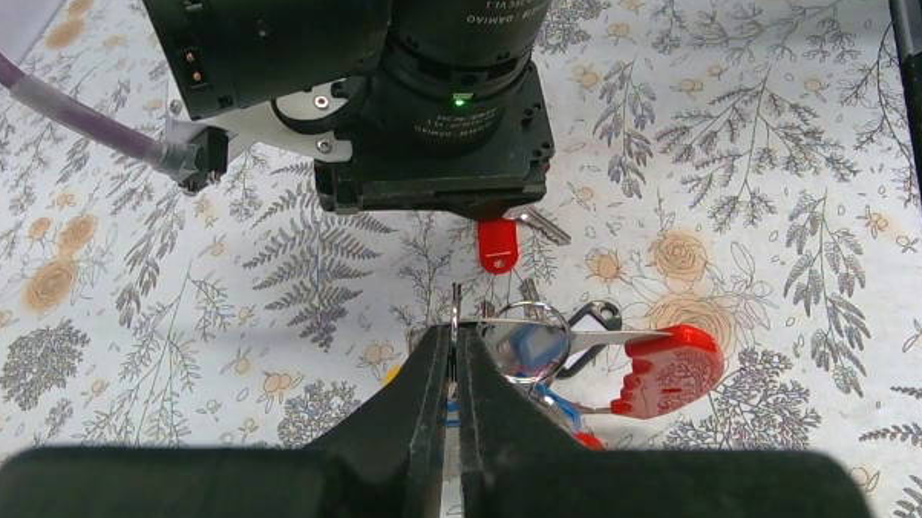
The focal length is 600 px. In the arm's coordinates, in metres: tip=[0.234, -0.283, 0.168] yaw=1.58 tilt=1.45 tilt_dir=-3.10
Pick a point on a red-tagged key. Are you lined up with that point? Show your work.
Red-tagged key: at (496, 235)
Where the gripper would land if it went straight down: (531, 475)
Gap right in the picture ≈ -0.007 m
Gap up in the picture ≈ 0.121 m
Picture right, in the arm's axes = (cos(yaw), sin(yaw)) = (cos(1.58), sin(1.58)) = (-0.009, 1.000)
Picture up, in the arm's axes = (-sin(yaw), cos(yaw)) = (-1.000, -0.009)
Move = gap right × picture right + gap up × picture up = -0.007 × (-0.009, 1.000) + 0.121 × (-1.000, -0.009) = (-0.121, -0.008) m
New position = tip + move = (0.234, -0.283) + (-0.121, -0.008) = (0.113, -0.291) m
Length of the move = √((-0.121)² + (-0.008)²) = 0.121 m
Lined up (within 0.02 m)? 0.121 ≥ 0.02, so no
